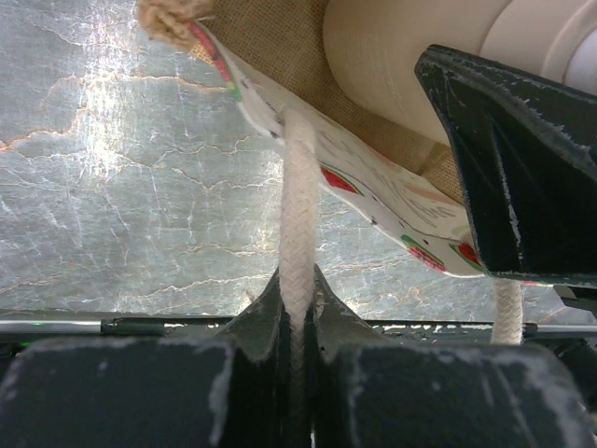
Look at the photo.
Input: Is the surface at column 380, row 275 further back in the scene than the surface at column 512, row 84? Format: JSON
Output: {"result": true}
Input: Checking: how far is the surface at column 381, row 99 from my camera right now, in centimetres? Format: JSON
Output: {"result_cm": 19.3}
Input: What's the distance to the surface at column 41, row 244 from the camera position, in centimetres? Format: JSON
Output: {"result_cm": 24.2}
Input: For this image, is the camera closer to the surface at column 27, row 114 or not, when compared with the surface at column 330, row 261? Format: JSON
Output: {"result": true}
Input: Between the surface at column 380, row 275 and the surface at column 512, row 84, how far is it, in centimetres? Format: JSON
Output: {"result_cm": 26.0}
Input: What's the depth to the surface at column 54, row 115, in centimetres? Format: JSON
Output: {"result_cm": 21.1}
